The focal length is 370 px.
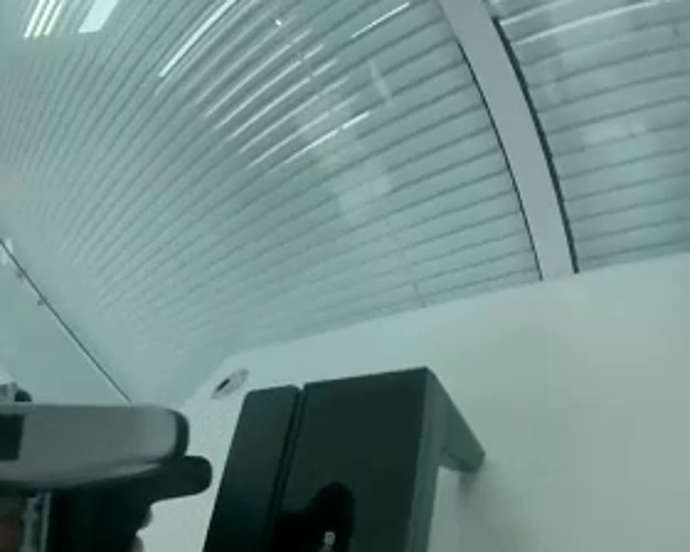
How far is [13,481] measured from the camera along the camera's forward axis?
0.10 m

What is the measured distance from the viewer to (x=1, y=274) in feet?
2.91

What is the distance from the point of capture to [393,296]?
0.51 m

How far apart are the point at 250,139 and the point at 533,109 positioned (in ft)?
1.06

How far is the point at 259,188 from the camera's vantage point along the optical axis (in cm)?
50.5

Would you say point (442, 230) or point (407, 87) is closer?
point (407, 87)

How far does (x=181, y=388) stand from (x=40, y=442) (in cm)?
76.2

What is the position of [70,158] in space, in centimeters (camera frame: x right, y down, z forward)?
(-48.1, -23.8, 59.8)

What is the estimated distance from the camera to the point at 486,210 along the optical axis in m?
0.41

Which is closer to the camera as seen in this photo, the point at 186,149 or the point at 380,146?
the point at 380,146

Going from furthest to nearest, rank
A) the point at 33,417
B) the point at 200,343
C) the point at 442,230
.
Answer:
the point at 200,343 → the point at 442,230 → the point at 33,417

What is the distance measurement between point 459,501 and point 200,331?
0.59m

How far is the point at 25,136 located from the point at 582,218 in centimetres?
91.9

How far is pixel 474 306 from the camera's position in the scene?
15.53 inches

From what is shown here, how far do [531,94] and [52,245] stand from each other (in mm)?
917

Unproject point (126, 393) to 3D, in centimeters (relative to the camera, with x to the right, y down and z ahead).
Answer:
(-62.2, 30.0, 92.3)

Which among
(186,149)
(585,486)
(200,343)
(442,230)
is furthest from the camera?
(200,343)

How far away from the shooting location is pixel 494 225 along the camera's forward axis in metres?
0.42

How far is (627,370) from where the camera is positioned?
0.751ft

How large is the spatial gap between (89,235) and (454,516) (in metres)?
0.78

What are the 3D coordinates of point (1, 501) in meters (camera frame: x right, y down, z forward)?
(-0.166, 0.093, 0.114)

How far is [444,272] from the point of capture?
1.526ft

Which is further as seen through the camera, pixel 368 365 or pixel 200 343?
pixel 200 343
